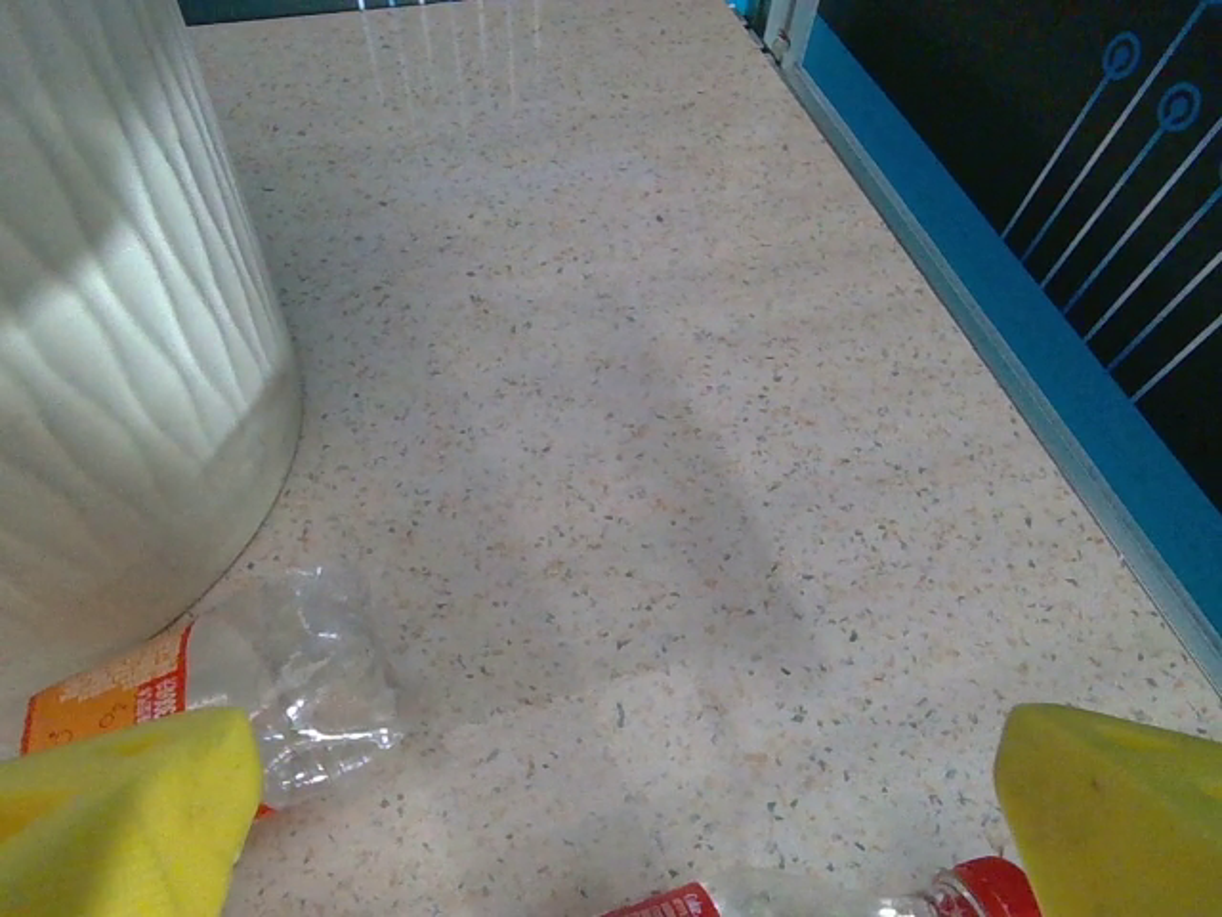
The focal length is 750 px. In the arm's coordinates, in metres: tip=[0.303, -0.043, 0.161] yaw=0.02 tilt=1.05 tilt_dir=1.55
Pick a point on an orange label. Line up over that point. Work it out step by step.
Orange label: at (134, 688)
Where the gripper would land: (592, 871)
Offset right in the picture ≈ -0.117 m
Offset up in the picture ≈ 0.035 m
Picture right, in the arm's axes = (cos(yaw), sin(yaw)) = (cos(0.02), sin(0.02)) = (1.000, 0.020)
Picture up, in the arm's axes = (-sin(yaw), cos(yaw)) = (-0.020, 1.000)
Move = offset right × picture right + offset up × picture up = -0.117 × (1.000, 0.020) + 0.035 × (-0.020, 1.000) = (-0.118, 0.033) m
Goal = tip + move = (0.303, -0.043) + (-0.118, 0.033) = (0.185, -0.010) m
Length of the move = √((-0.118)² + 0.033²) = 0.123 m
Lined up already (within 0.02 m)? 0.123 ≥ 0.02, so no
